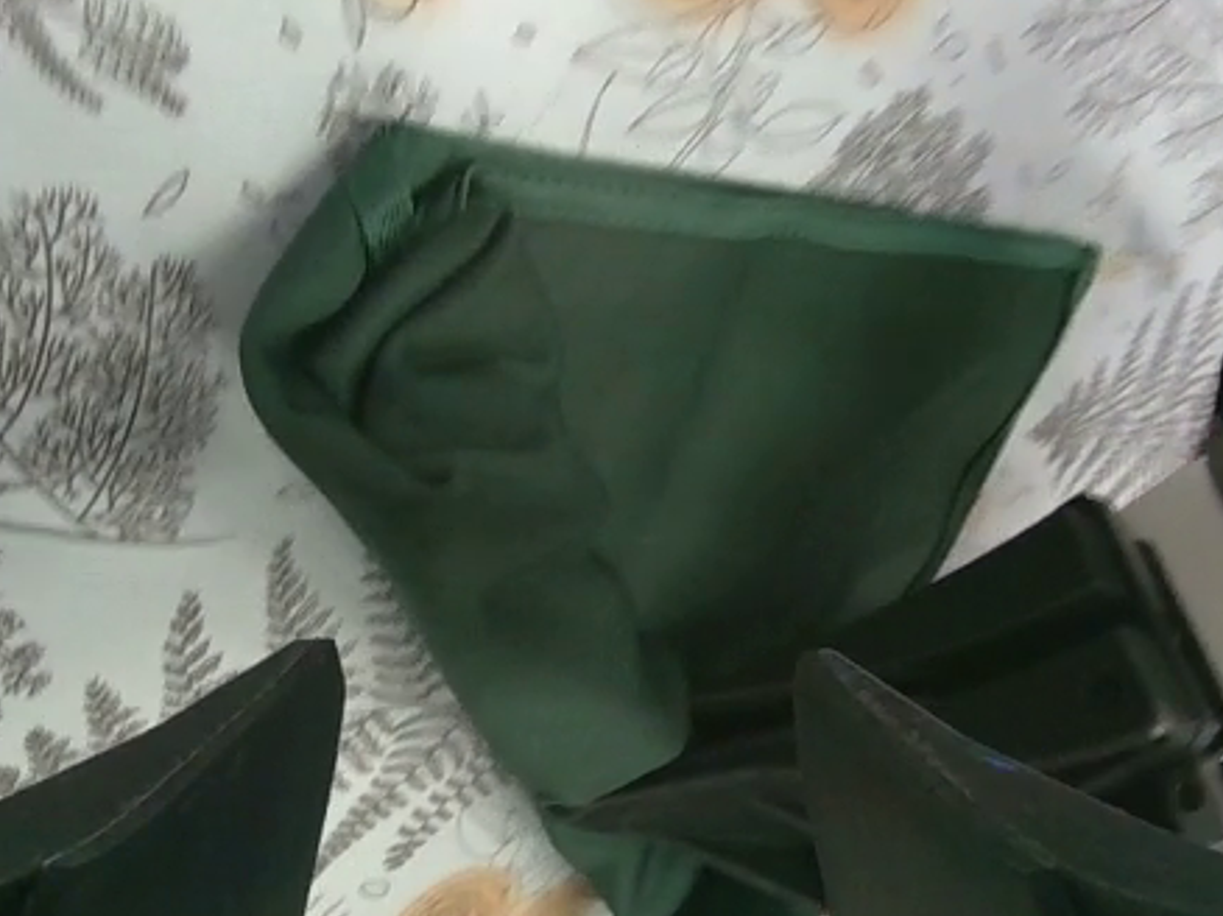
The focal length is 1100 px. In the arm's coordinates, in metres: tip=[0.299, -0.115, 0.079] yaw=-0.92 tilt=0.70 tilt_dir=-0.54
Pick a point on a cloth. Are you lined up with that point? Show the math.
Cloth: pixel (646, 428)
Spot straight below the gripper: (416, 536)
Offset right in the picture ≈ 0.062 m
Offset up in the picture ≈ -0.011 m (measured in the arm's xy plane; from this camera angle, the point appears above the landing spot)
Picture right, in the arm's axes = (cos(yaw), sin(yaw)) = (cos(-0.92), sin(-0.92)) = (0.606, -0.796)
Picture up, in the arm's axes = (-sin(yaw), cos(yaw)) = (0.796, 0.606)
Move = offset right × picture right + offset up × picture up = 0.062 × (0.606, -0.796) + (-0.011) × (0.796, 0.606) = (0.029, -0.056) m
New position = tip + move = (0.299, -0.115) + (0.029, -0.056) = (0.328, -0.171) m
Length of the move = √(0.029² + (-0.056)²) = 0.063 m
Lined up (within 0.02 m)? 0.063 ≥ 0.02, so no
